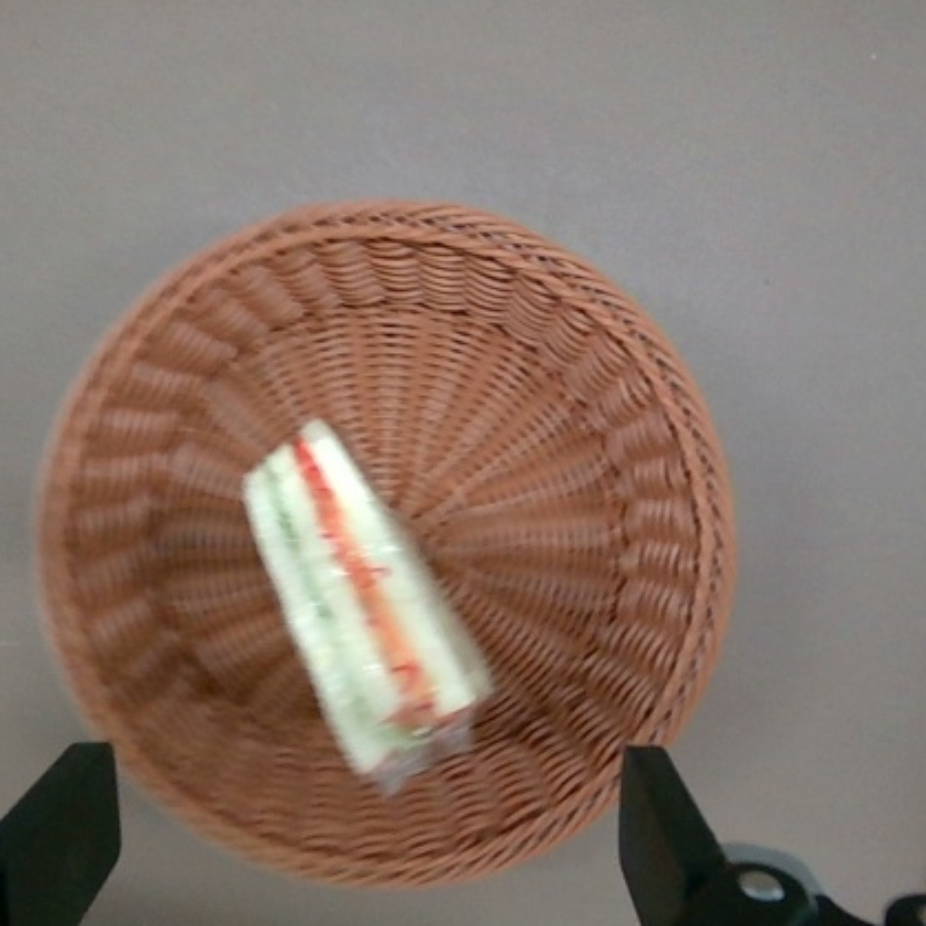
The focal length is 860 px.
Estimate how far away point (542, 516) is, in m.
0.40
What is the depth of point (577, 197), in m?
0.40
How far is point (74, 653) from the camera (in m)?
0.36
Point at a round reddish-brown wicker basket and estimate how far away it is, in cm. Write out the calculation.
Position in the image: (504, 394)
Endpoints: (150, 790), (619, 292)
Size in the image = sqrt((619 - 150)^2 + (790 - 292)^2) = 684 px
True size: about 28.9 cm
Distance = focal length * true size / size in the image = 860 * 28.9 / 684 = 36.3 cm
